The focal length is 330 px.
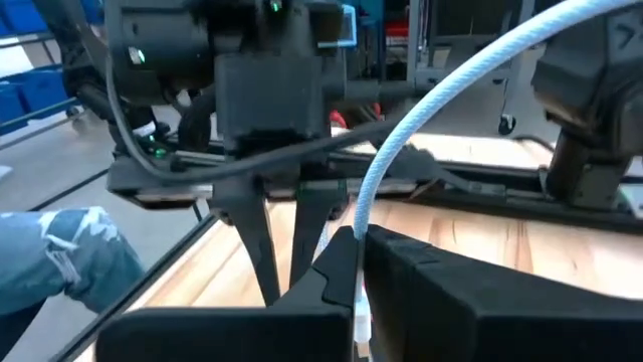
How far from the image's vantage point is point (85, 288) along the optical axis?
2.240 ft

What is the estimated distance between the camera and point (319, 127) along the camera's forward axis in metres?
0.14

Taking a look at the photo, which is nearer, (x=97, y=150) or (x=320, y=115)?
(x=320, y=115)

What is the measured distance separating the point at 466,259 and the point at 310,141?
0.301ft

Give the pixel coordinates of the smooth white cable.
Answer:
(442,96)

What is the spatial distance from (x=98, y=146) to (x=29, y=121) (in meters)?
0.54

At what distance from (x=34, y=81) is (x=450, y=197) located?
3.34m

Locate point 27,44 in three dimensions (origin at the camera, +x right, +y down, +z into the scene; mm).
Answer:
(-2484, -1157, 2729)

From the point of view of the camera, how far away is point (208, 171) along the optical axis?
0.17 meters

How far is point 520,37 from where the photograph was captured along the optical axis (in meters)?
0.07

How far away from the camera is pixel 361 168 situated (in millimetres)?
197

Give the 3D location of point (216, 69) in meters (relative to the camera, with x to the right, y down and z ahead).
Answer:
(-0.047, -0.050, 0.144)

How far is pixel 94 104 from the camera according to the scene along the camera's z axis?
0.47m

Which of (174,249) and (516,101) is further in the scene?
(516,101)

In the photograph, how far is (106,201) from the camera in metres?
1.86

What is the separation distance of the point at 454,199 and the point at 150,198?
0.28m

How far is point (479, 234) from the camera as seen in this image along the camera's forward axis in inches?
12.30

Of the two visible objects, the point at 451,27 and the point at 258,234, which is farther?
the point at 451,27
